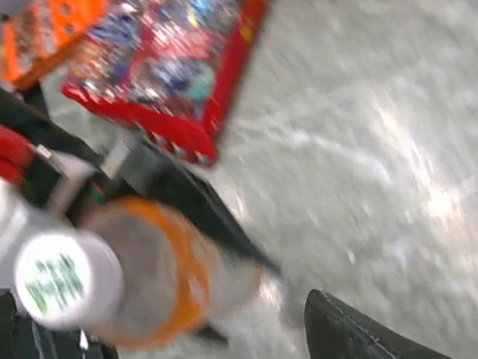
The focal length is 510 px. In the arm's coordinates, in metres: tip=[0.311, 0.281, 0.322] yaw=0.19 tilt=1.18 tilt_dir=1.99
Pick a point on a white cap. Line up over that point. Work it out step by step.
White cap: pixel (68, 271)
Going straight down, the gripper lands at: (366, 343)
Gap right in the image: about -0.029 m
Gap up in the image: about 0.011 m
Image right, in the arm's axes = (cos(yaw), sin(yaw)) = (cos(0.19), sin(0.19)) = (0.982, 0.189)
Image up, in the arm's axes = (-sin(yaw), cos(yaw)) = (-0.189, 0.982)
Move = gap right * image right + gap up * image up = -0.029 * (0.982, 0.189) + 0.011 * (-0.189, 0.982) = (-0.031, 0.005) m
Goal = tip + move = (0.311, 0.281) + (-0.031, 0.005) = (0.280, 0.286) m
Distance to move = sqrt((-0.031)^2 + 0.005^2) = 0.031 m
Already lined up (within 0.02 m)? 0.031 >= 0.02, so no
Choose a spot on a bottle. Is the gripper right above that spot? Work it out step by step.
Bottle: pixel (137, 278)
Going straight down, the gripper lands at: (366, 343)
Gap right in the image: about -0.026 m
Gap up in the image: about 0.014 m
Image right, in the arm's axes = (cos(yaw), sin(yaw)) = (cos(0.19), sin(0.19)) = (0.982, 0.189)
Image up, in the arm's axes = (-sin(yaw), cos(yaw)) = (-0.189, 0.982)
Move = gap right * image right + gap up * image up = -0.026 * (0.982, 0.189) + 0.014 * (-0.189, 0.982) = (-0.028, 0.009) m
Goal = tip + move = (0.311, 0.281) + (-0.028, 0.009) = (0.283, 0.290) m
Distance to move = sqrt((-0.028)^2 + 0.009^2) = 0.029 m
Lined up (within 0.02 m)? 0.029 >= 0.02, so no
